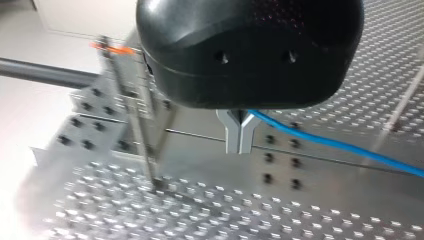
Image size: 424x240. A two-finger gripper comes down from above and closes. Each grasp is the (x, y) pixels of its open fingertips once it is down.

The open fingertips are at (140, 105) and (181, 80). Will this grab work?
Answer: No

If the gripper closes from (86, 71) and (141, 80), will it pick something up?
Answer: Yes

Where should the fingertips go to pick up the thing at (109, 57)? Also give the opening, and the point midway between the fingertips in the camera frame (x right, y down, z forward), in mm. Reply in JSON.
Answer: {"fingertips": [[96, 92], [133, 67]], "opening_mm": 38, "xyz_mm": [-75, -38, 231]}

